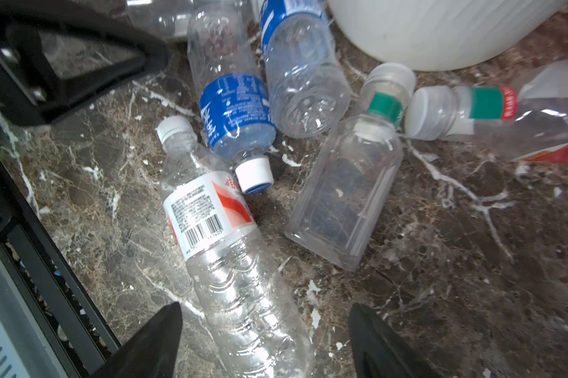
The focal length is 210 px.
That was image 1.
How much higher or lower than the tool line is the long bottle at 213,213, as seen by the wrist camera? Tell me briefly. 5 millimeters up relative to the gripper axis.
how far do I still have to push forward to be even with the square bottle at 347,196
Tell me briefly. 74 millimeters along the approach axis.
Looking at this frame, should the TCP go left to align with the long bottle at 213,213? yes
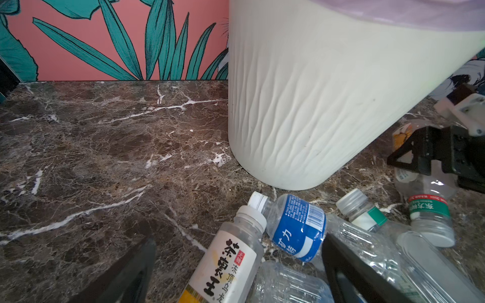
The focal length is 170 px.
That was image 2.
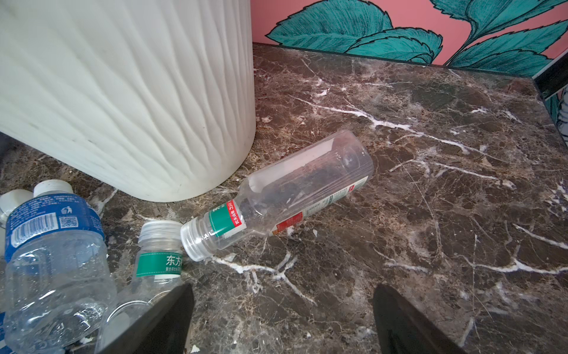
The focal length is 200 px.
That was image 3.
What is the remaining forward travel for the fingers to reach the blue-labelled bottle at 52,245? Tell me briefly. 67 millimeters along the approach axis.
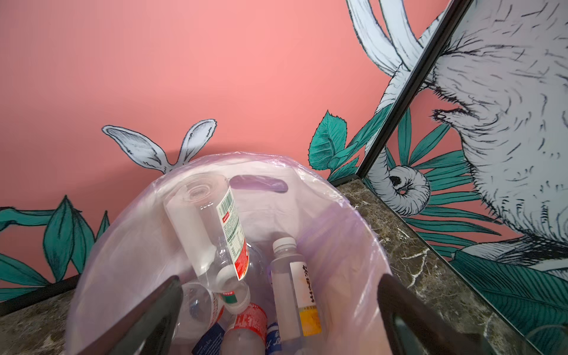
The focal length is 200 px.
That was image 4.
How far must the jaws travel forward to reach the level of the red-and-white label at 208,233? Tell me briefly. 101 millimeters.
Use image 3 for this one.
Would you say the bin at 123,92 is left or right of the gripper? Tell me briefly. Left for the bin at 123,92.
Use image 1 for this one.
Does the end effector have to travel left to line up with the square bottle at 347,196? no
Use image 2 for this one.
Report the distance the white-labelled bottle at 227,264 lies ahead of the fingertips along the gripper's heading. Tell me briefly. Roughly 38 millimeters ahead of the tips.
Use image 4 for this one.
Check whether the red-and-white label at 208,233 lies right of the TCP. no
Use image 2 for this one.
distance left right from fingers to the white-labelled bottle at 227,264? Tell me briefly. Maybe 8 millimeters left.
